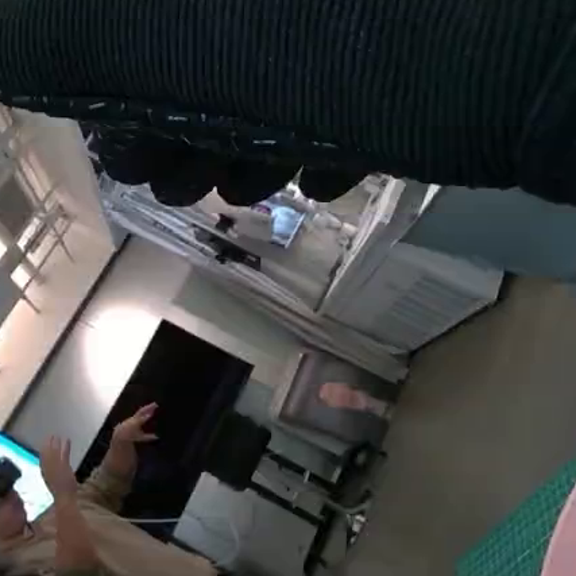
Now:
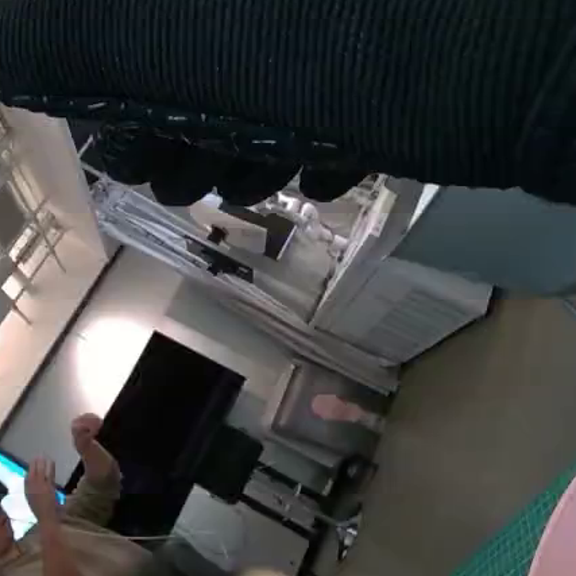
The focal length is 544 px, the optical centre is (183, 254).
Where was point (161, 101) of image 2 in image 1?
on the gripper
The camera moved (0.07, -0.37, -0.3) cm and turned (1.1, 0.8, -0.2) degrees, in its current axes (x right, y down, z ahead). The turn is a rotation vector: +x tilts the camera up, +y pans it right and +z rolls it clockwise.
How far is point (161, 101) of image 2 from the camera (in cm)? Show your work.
Match in image 1: it moves with the camera, so can't triangulate
Depth: about 7.4 cm
